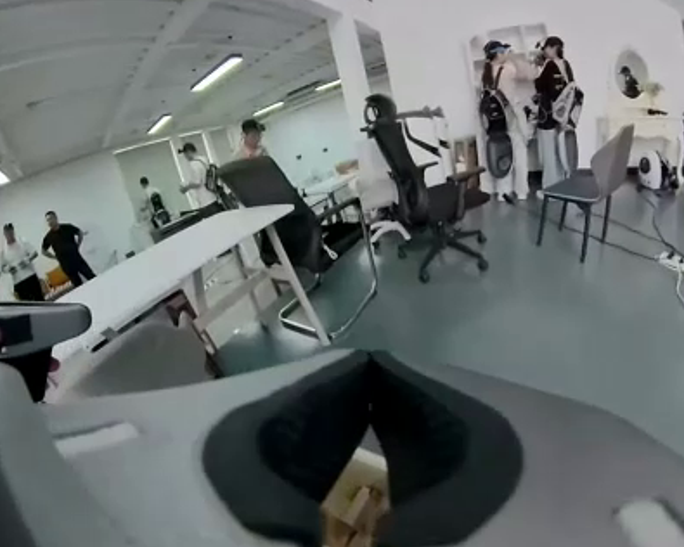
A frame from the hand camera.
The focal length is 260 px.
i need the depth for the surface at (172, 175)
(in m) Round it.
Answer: 5.5 metres
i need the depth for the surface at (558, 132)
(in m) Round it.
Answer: 1.8 metres
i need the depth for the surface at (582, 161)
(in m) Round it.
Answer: 2.2 metres
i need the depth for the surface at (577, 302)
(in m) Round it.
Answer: 1.1 metres
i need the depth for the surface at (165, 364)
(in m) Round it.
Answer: 0.5 metres
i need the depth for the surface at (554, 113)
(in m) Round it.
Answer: 1.7 metres
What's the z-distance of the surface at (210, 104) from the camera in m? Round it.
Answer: 4.6 metres
